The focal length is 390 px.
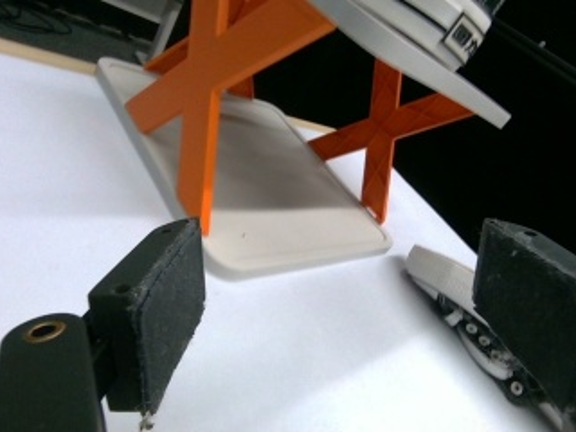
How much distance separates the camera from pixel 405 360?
29.3 centimetres

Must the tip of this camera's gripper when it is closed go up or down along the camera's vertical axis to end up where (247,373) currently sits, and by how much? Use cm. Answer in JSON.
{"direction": "down", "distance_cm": 7.8}

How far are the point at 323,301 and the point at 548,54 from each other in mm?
1258

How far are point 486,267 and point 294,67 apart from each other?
176.9cm

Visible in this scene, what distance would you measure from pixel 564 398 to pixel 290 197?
12.11 inches

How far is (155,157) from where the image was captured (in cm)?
29.6

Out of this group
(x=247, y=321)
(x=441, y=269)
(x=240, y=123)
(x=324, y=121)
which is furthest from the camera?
(x=324, y=121)

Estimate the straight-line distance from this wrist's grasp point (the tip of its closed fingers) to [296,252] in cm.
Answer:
19.5

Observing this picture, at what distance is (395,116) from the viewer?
416mm

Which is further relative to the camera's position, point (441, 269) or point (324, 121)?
point (324, 121)

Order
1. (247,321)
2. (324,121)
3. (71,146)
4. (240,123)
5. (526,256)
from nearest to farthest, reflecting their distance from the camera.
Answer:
(526,256)
(247,321)
(71,146)
(240,123)
(324,121)

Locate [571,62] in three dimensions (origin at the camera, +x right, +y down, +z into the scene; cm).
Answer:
(84.5, -45.9, 111.7)

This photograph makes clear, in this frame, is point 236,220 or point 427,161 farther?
point 427,161

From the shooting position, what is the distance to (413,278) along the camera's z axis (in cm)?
38.4

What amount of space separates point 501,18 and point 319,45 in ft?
2.324

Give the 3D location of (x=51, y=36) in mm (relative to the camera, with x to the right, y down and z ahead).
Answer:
(-1053, -799, 1781)

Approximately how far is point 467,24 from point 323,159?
0.288 metres

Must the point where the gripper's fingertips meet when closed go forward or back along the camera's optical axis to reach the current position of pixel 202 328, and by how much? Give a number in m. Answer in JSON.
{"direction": "forward", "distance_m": 0.106}

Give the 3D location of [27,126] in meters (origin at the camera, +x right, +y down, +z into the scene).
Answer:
(-0.172, -0.059, 0.265)

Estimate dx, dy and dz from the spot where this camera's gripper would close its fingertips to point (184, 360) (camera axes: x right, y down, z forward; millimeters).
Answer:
(-67, 65, 86)

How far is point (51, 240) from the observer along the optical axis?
21.0 cm

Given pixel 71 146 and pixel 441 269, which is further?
pixel 441 269

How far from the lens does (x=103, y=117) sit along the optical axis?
32.0cm

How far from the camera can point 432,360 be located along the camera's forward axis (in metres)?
0.312

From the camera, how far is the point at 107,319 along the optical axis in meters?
0.065

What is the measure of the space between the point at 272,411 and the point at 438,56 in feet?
0.689

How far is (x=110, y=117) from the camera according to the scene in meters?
0.325
